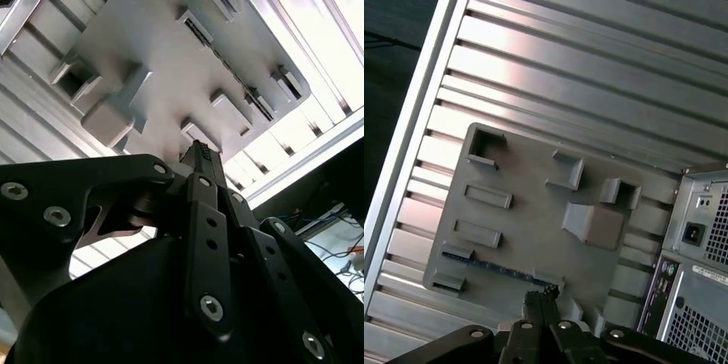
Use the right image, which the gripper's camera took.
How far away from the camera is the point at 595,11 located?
0.39 metres

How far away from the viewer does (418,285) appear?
1.147 ft

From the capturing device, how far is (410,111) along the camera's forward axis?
14.13 inches

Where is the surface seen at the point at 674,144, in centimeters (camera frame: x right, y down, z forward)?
(15.9, -4.6, 38.6)

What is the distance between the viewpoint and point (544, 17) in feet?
1.24

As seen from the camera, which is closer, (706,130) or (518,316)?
(518,316)

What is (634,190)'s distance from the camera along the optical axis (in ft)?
1.12

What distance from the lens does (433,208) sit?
356mm

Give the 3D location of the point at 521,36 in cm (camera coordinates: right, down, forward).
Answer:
(-3.1, -18.2, 37.6)

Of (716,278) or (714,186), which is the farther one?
(714,186)

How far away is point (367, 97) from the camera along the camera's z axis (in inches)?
46.69

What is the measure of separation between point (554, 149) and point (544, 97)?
67 mm

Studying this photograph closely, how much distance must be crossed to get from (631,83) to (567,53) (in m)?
0.09

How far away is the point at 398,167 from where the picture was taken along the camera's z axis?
356 millimetres

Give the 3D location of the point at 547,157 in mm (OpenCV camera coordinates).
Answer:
(2, -29, 364)

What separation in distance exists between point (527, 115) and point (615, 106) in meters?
0.11

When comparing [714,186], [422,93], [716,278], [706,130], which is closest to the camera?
[716,278]

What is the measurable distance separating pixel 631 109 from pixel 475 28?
0.723ft

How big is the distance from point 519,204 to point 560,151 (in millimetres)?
81

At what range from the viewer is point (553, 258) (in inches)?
14.13

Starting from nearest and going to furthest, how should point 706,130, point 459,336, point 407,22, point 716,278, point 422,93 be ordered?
point 459,336
point 716,278
point 422,93
point 706,130
point 407,22

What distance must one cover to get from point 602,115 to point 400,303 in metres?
0.34

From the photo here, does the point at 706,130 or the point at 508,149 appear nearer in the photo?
the point at 508,149
